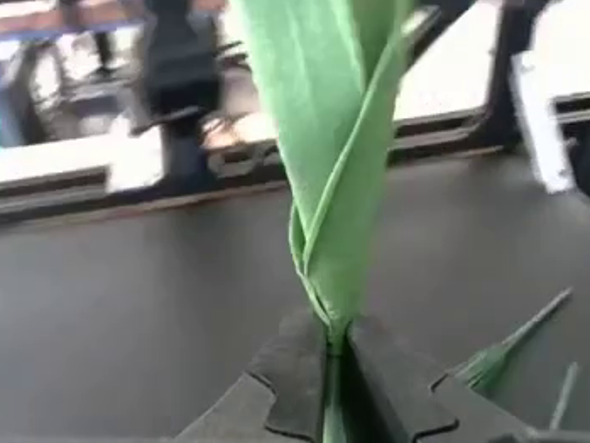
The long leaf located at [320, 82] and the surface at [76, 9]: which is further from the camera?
The surface at [76, 9], it's more distant.
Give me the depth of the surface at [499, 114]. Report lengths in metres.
0.63 m from the camera.
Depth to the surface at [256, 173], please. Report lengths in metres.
Approximately 0.60 m.
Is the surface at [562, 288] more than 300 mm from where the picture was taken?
Yep
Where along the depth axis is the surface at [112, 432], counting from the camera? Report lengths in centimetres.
35 cm or so.
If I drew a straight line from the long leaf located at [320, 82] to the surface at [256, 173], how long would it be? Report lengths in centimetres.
About 51 cm.
